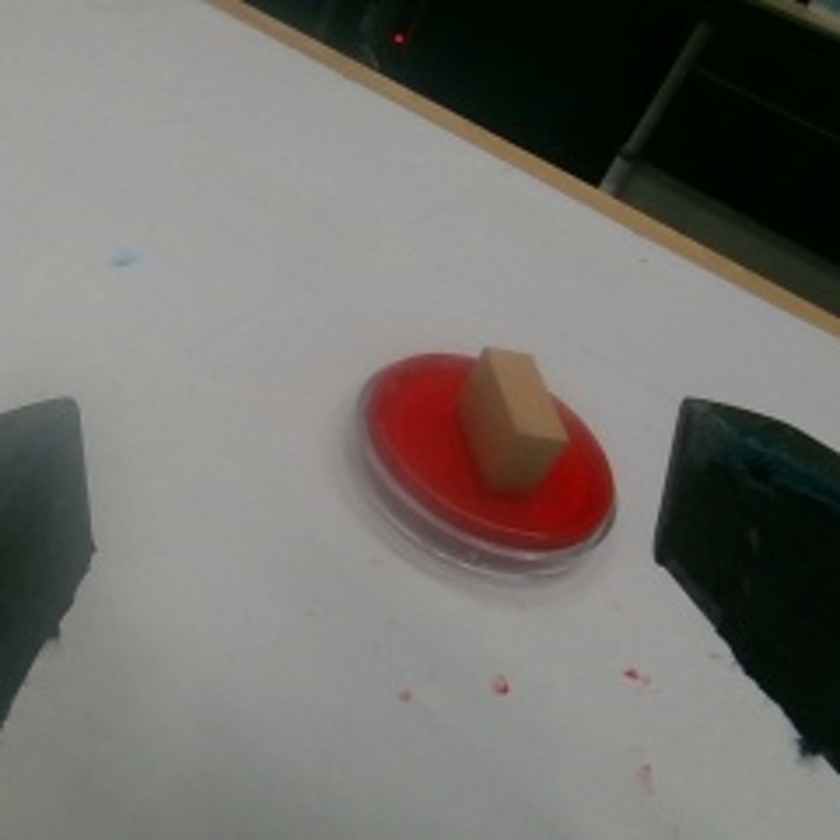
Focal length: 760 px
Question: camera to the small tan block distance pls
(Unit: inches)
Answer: The small tan block has a depth from the camera of 7.6 inches.

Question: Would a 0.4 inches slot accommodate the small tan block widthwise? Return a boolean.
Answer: false

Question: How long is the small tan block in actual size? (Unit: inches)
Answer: Judging from the image, the small tan block is about 1.4 inches long.

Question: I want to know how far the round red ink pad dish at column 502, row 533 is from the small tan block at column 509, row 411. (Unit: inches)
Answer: The real-world distance between the round red ink pad dish at column 502, row 533 and the small tan block at column 509, row 411 is approximately 1.2 inches.

